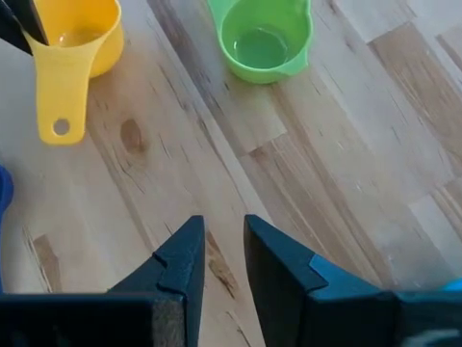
Query: Under 400 mm from my fingertips to the green cup? Reply YES or NO.
Result: YES
